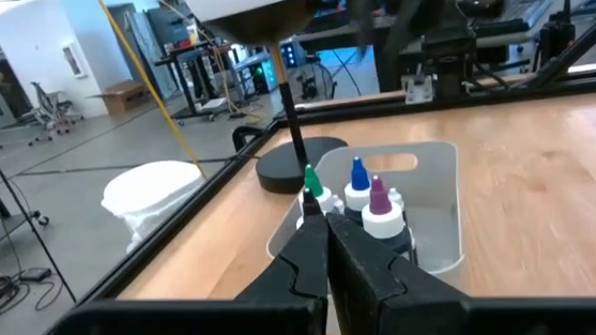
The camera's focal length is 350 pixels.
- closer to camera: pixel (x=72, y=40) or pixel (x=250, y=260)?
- pixel (x=250, y=260)
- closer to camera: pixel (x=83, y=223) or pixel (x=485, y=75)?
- pixel (x=485, y=75)
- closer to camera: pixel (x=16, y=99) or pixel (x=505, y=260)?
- pixel (x=505, y=260)
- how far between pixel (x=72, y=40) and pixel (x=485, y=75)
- approx. 6.31 m
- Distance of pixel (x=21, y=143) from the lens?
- approx. 5.17 m
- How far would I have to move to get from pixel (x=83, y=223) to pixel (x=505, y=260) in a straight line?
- approx. 2.90 m
